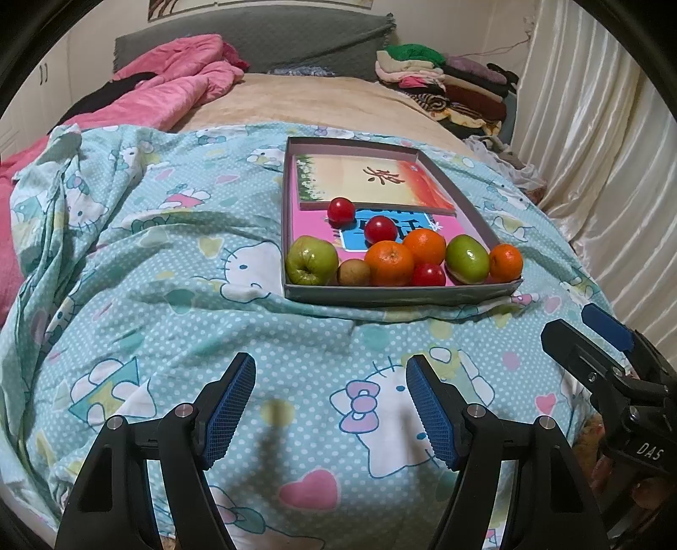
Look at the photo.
Prompt: Which has the larger distance to the camera, the shallow grey box near <397, 293> or the surface at <510, 217>?
Response: The surface at <510, 217>

Prompt: How far off is the shallow grey box near <397, 293> from the green apple near <311, 260>?
Response: 6.7 cm

Prompt: is the green apple near <311, 260> closer than 10 cm to the camera
Response: Nope

Prompt: Need the closer of the small brown kiwi near <353, 273> and the surface at <376, 450> to the camera.
Response: The surface at <376, 450>

Prompt: Give the depth of the surface at <486, 396> relative to the camera.
Response: 17.5 cm

Prompt: Need depth of the blue cartoon-cat bedspread near <169, 305> from the camera.
Response: 17.6 cm

